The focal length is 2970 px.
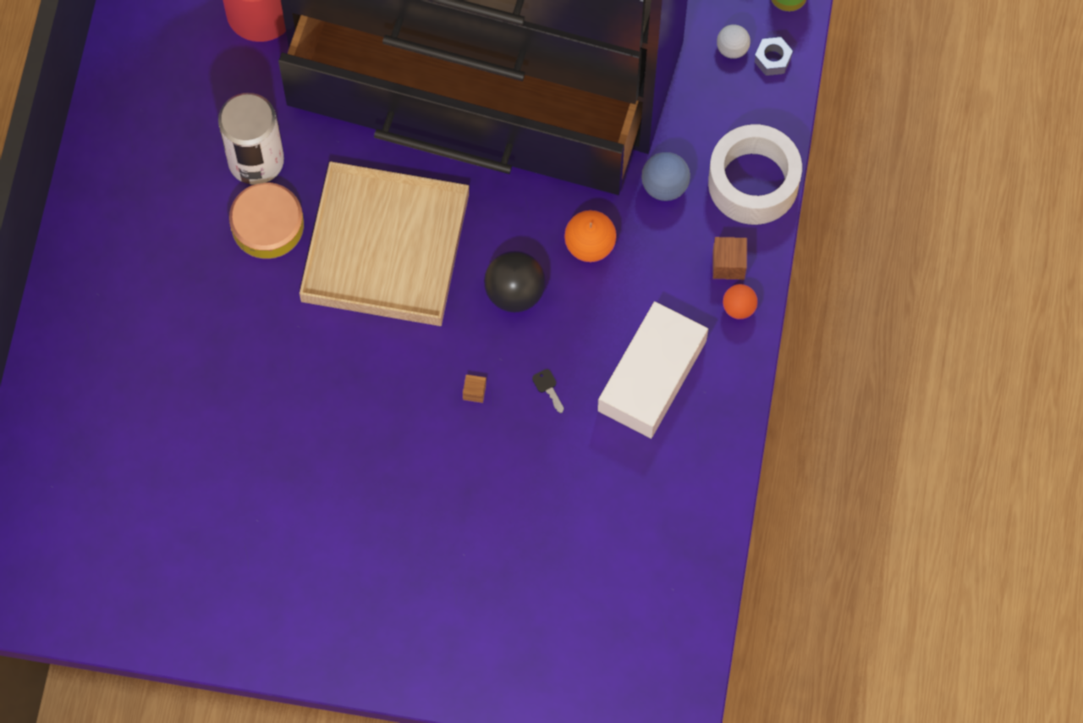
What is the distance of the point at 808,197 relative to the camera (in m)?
4.19

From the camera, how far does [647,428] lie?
3.38 metres

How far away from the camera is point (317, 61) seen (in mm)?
3553

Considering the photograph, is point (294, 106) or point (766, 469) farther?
point (766, 469)

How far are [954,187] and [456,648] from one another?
1243mm

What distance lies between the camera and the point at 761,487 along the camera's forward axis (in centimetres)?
404.3

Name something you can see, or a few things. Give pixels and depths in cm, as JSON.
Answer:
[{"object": "nut", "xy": [777, 47], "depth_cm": 356.5}, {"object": "block", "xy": [474, 389], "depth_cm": 340.3}]

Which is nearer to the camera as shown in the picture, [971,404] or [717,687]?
[717,687]

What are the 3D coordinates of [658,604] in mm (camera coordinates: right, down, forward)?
(132, 274, 3340)

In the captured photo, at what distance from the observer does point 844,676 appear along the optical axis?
395.3 cm

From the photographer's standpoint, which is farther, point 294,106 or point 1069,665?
point 1069,665

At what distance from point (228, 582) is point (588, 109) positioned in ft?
2.33

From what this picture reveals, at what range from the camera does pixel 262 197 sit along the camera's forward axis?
3.47 metres

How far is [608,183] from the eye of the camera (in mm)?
3471

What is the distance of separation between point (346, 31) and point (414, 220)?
255 millimetres

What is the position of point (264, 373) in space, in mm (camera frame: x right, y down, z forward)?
(-321, 14, 3433)

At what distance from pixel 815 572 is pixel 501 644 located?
31.32 inches

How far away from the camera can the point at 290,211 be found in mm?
3465
